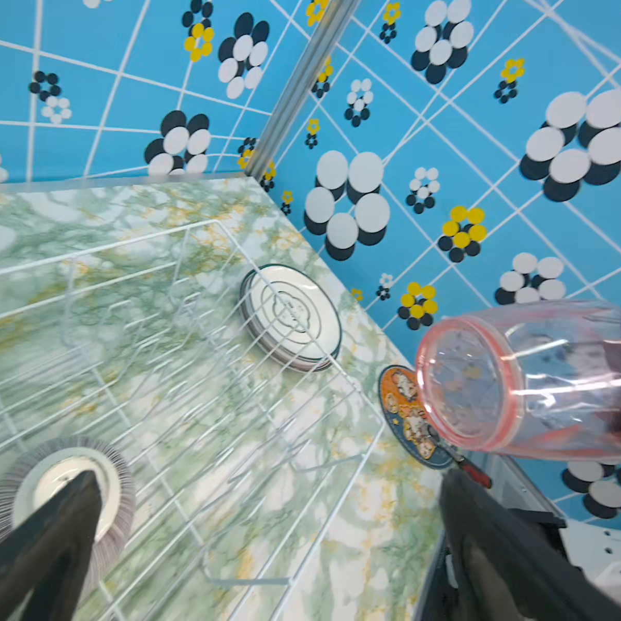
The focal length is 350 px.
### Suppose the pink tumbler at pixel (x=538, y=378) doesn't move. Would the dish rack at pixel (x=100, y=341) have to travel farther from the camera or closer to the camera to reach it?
closer

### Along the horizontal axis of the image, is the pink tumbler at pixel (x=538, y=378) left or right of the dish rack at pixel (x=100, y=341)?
right

